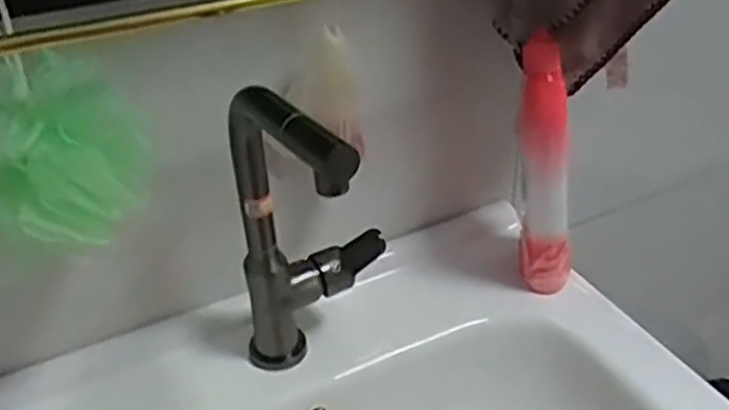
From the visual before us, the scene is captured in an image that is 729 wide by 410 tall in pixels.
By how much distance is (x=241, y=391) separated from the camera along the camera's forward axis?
686 mm

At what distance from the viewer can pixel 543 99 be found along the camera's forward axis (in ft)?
2.15

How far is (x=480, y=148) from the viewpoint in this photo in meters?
0.83

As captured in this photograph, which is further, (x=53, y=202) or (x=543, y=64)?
(x=543, y=64)

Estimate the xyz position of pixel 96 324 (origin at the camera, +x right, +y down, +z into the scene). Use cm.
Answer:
(-23.5, 10.6, 69.5)

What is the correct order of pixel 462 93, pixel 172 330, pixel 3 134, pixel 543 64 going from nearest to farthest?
pixel 3 134 → pixel 543 64 → pixel 172 330 → pixel 462 93

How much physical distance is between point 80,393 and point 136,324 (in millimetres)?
75

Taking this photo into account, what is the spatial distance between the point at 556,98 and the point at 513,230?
0.22m

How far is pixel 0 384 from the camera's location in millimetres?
669

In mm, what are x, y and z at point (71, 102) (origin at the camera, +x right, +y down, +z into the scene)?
(-180, -64, 495)

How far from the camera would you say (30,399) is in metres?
0.66

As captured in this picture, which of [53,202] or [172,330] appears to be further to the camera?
[172,330]

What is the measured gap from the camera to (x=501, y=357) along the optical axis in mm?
706

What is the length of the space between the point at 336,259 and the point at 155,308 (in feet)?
0.57

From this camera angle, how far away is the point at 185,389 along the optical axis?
67.5 centimetres

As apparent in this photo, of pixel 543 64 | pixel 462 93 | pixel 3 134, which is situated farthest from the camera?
pixel 462 93

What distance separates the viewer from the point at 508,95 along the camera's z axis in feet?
2.56

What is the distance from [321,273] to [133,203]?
0.20 meters

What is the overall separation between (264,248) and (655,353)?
37.0 centimetres

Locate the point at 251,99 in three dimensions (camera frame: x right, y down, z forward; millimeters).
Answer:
(-73, -70, 511)

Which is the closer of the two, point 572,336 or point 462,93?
point 572,336

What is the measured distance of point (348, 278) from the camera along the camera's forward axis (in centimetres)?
67.6

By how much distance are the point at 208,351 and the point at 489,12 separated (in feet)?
1.35
